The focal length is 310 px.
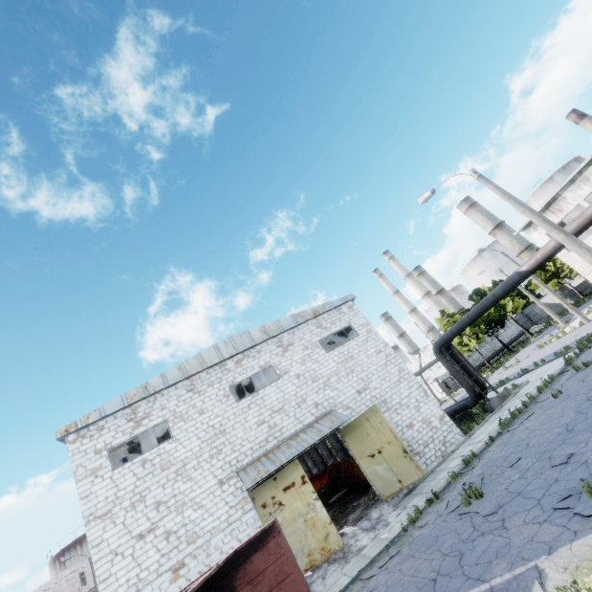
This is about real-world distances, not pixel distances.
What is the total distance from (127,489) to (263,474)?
6.32 meters

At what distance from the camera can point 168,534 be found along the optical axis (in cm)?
1339

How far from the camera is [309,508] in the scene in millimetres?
13900

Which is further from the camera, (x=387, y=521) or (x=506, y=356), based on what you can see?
(x=506, y=356)

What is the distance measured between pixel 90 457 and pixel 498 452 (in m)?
18.3

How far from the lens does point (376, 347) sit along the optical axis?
20.8 meters

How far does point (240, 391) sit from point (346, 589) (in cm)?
1763

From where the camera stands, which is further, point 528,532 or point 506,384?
point 506,384

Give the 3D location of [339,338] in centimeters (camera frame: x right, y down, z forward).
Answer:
(368, 360, 2572)

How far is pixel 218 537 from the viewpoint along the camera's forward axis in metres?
13.6

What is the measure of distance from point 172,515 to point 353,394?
11.0 meters

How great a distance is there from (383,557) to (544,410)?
9.32 metres

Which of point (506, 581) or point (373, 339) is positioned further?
point (373, 339)

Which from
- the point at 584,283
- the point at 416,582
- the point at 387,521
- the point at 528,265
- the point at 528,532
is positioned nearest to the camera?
the point at 528,532

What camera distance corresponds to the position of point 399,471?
15270mm

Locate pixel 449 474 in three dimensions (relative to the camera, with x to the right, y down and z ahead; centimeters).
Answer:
(654, 768, 1317)

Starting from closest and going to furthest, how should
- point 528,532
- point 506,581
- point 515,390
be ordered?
1. point 506,581
2. point 528,532
3. point 515,390

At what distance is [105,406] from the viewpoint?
1563 centimetres

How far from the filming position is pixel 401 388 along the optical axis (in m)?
19.3

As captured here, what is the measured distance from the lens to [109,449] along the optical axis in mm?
14842

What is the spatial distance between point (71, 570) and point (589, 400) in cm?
7517

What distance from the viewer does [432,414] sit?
61.3 ft

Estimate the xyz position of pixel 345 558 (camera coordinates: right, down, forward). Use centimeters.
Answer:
(207, 1097, 1281)
